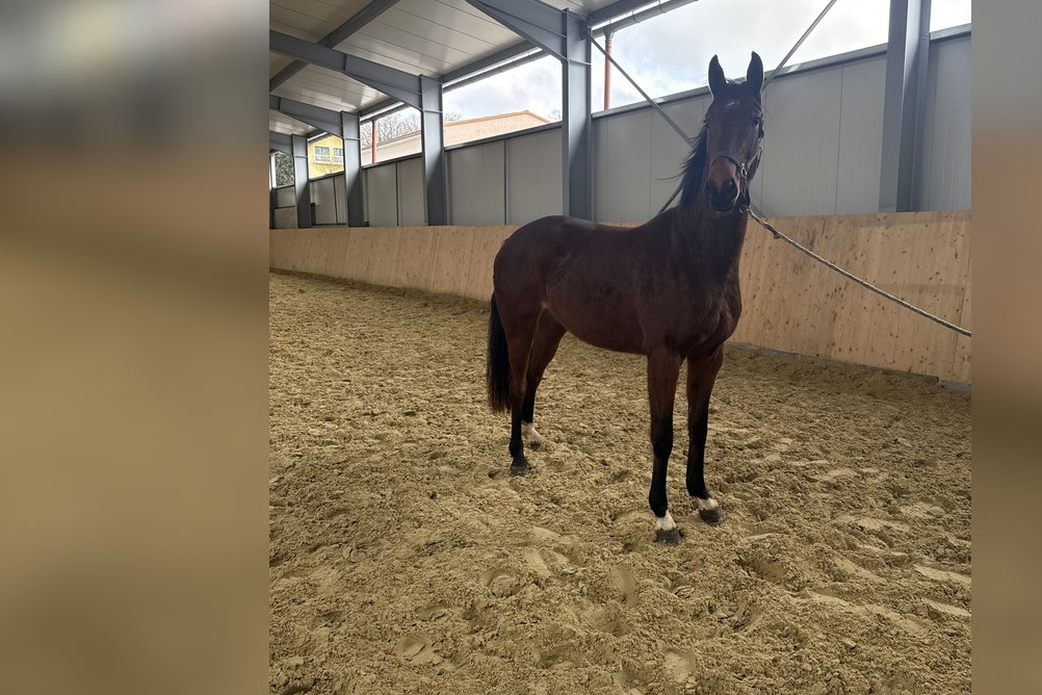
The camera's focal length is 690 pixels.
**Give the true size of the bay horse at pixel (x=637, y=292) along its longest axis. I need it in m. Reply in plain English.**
In the real world, the longest dimension of the bay horse at pixel (x=637, y=292) is about 2.33 m.

